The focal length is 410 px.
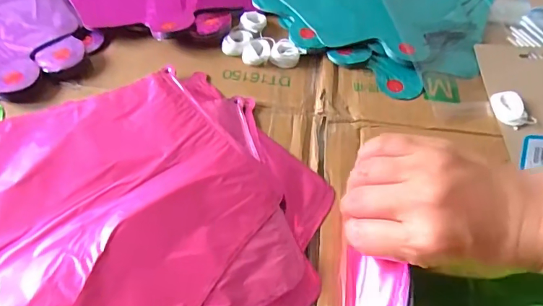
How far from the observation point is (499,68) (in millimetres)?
399

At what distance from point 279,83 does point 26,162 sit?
0.725 ft

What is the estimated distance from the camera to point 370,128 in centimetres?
35.9

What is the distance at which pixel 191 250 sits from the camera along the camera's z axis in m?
0.279

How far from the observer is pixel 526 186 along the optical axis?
22.0cm

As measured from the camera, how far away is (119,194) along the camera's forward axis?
302 millimetres

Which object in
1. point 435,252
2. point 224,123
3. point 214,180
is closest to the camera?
point 435,252

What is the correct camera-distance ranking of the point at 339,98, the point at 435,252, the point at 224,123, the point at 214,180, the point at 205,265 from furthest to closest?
the point at 339,98, the point at 224,123, the point at 214,180, the point at 205,265, the point at 435,252

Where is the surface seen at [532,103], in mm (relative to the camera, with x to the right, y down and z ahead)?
(238, -45, 375)

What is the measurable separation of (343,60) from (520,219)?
228 mm

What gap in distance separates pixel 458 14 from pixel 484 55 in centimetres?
5.5

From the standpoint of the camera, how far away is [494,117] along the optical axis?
1.194 ft

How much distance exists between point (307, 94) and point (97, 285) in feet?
0.760

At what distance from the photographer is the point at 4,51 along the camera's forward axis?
0.389 m

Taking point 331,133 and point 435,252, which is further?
point 331,133

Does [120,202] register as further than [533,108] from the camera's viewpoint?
No

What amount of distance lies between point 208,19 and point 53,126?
0.177m

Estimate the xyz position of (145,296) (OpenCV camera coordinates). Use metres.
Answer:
(-0.080, 0.091, 0.263)

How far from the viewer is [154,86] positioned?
36.6cm

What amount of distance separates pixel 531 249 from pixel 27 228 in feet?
1.035

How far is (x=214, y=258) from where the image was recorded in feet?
0.913

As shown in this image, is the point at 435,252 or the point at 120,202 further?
the point at 120,202

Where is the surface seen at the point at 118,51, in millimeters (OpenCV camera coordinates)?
(-149, -99, 401)
